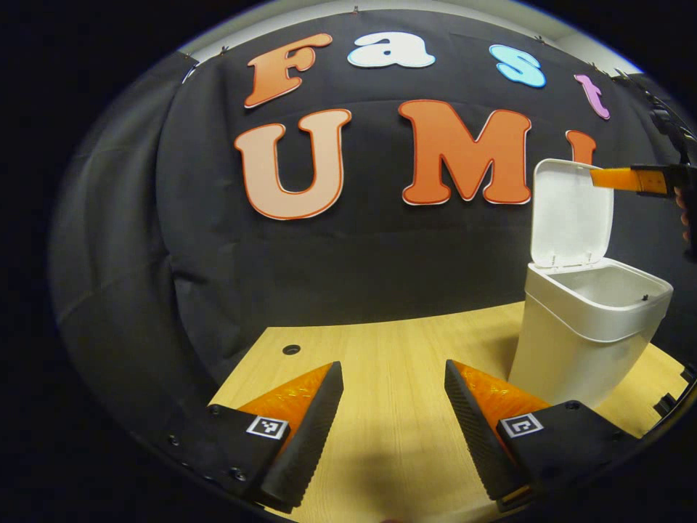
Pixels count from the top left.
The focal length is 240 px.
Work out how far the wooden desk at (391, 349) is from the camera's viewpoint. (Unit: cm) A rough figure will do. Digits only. 55
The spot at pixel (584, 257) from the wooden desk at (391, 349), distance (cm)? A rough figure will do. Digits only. 50
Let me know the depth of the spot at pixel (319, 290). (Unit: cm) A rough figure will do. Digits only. 64
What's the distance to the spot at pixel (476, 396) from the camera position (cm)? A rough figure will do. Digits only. 8
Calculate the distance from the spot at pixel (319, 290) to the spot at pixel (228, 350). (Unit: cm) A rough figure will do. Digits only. 37
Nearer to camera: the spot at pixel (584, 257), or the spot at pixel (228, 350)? spot at pixel (584, 257)
